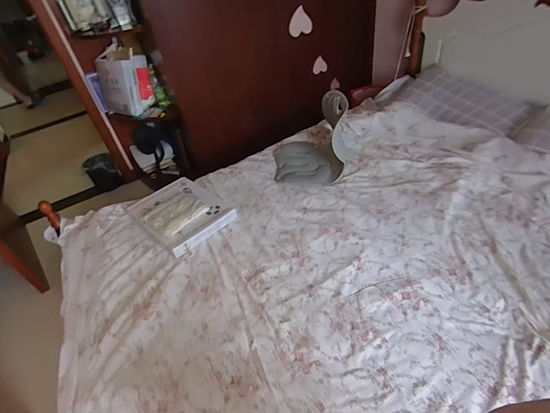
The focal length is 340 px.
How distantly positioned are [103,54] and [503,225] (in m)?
2.23

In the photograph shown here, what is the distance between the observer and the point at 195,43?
1794mm

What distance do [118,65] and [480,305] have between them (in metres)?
2.10

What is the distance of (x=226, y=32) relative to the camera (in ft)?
6.06

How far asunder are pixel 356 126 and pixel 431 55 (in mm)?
704

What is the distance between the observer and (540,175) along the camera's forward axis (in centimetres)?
127.4

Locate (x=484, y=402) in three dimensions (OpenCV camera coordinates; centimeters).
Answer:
(49.9, 46.6, 80.5)

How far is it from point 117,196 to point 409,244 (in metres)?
2.04

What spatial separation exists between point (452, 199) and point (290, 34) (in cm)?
139.4

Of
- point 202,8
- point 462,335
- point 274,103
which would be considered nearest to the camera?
point 462,335

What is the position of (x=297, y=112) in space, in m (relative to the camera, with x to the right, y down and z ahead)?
(0.153, -0.628, 2.266)

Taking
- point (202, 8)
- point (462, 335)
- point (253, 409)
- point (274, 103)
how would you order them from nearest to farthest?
point (253, 409) → point (462, 335) → point (202, 8) → point (274, 103)

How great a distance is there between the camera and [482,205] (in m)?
1.26

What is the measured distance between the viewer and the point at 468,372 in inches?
33.87

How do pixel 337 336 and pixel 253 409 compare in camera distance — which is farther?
pixel 337 336

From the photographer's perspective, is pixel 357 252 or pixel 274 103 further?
pixel 274 103

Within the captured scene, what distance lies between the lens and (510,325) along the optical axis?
3.135ft

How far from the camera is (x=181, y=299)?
109.1 centimetres

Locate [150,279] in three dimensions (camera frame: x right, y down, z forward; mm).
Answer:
(-426, 248, 1154)

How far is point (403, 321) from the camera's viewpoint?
98.1cm

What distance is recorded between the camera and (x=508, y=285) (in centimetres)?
103.6

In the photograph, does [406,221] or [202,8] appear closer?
[406,221]

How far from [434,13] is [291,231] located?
1.49 m
